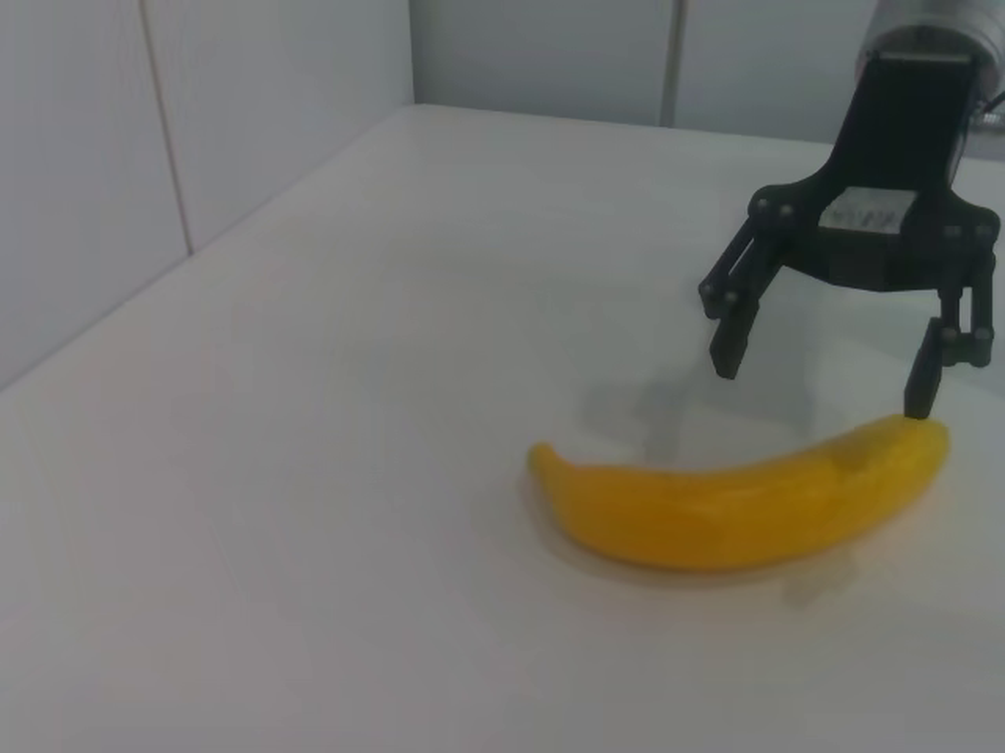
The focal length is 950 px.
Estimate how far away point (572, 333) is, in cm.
52.7
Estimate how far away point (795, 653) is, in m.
0.34
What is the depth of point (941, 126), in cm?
37.2
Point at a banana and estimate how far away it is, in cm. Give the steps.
Location: (737, 504)
Endpoints: (555, 514), (929, 484)
Span in pixels = √((929 - 555)² + (514 - 484)²) = 375 px
Real span ≈ 15.6 cm
Depth = focal length × real span / span in pixels = 950 × 15.6 / 375 = 39.5 cm
